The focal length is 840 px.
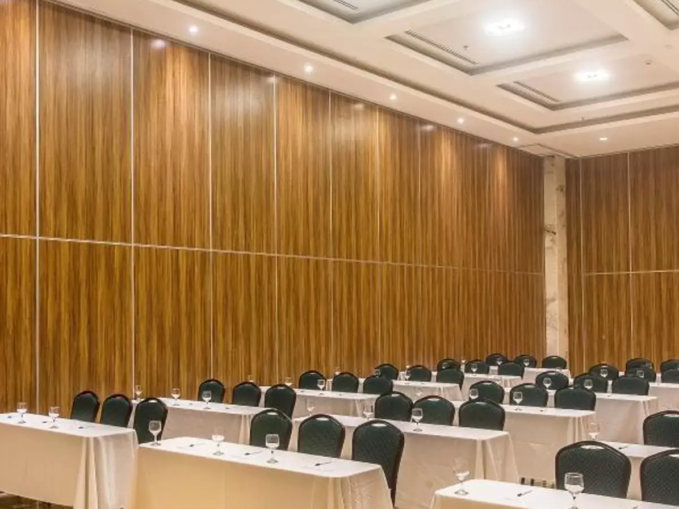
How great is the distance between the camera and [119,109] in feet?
31.4

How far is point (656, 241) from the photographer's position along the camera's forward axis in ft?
55.5

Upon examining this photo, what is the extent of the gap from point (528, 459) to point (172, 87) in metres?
6.04

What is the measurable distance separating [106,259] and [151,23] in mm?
2781

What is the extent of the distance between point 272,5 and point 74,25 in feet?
7.15

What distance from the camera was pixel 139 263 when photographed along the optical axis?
31.5 ft

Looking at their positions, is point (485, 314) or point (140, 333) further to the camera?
point (485, 314)

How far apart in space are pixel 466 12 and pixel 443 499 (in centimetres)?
722

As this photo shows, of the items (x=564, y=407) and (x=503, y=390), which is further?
(x=503, y=390)

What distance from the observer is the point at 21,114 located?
8.56m

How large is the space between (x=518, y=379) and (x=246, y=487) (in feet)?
24.6

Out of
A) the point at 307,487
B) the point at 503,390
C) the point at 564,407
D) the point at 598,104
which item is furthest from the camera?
the point at 598,104

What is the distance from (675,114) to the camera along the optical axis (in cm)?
1447

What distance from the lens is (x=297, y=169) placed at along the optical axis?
11983mm

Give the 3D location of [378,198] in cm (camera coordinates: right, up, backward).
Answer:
(61, 87, -1336)

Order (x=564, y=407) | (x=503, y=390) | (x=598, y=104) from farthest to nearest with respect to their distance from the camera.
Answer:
(x=598, y=104)
(x=503, y=390)
(x=564, y=407)

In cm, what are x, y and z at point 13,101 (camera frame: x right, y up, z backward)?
(-332, 155, -850)

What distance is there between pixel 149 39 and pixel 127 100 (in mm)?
874

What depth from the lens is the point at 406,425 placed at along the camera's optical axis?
696 cm

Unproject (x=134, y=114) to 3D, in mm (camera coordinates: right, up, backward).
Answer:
(-2386, 1610, -9717)

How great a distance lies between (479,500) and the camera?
13.5 feet

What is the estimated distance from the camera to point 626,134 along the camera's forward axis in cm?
1587

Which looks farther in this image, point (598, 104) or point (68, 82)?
point (598, 104)
